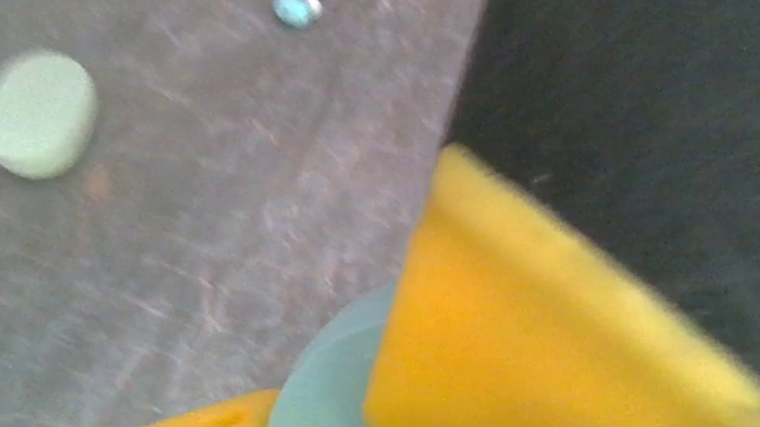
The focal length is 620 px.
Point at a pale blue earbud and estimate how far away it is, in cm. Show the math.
Location: (295, 7)
Opposite edges: (273, 10), (322, 10)
Span in the image = 322 - 273 = 49 px
Real span ≈ 2.9 cm
Depth = focal length × real span / span in the image = 620 × 2.9 / 49 = 36.7 cm
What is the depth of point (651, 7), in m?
0.05
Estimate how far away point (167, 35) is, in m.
0.35
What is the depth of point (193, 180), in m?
0.32
